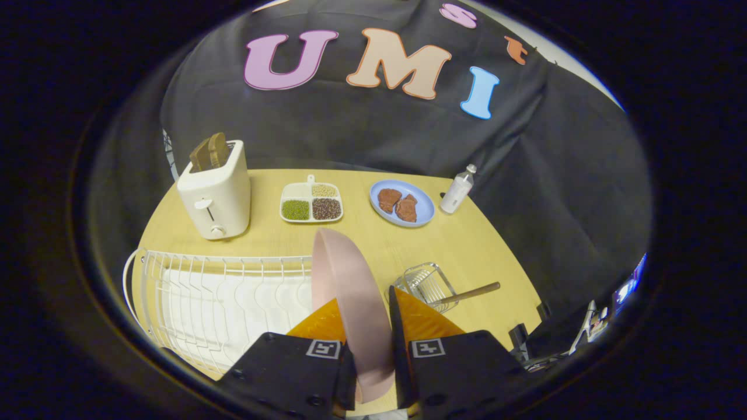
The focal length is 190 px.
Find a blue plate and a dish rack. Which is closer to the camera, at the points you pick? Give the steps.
Blue plate: pixel (423, 207), depth ≈ 61.2 cm
Dish rack: pixel (229, 287), depth ≈ 24.8 cm
Comparison: 24.8 < 61.2
Answer: dish rack
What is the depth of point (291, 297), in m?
0.282
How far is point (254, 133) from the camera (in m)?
0.525
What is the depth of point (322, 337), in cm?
7.2
